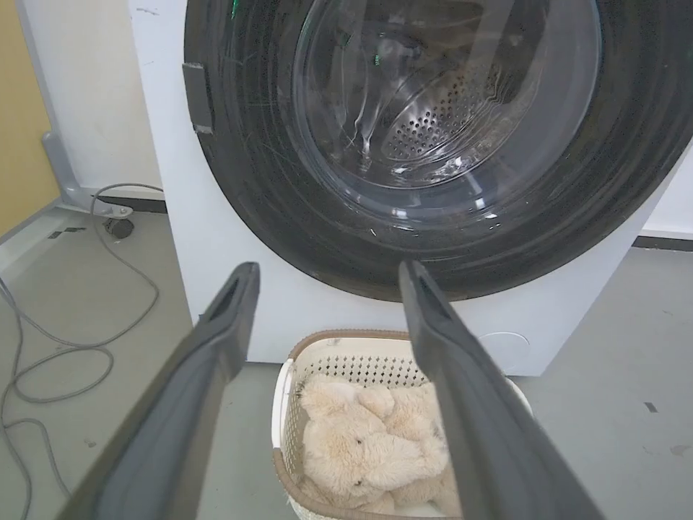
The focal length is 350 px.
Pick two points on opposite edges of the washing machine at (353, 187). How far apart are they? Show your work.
Actual size ≈ 54.5 cm
Edges: (164, 187), (663, 187)
Size in the image = 663 - 164 = 499 px
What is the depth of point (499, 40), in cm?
37.6
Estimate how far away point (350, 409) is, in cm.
43.8
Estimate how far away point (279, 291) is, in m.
0.509
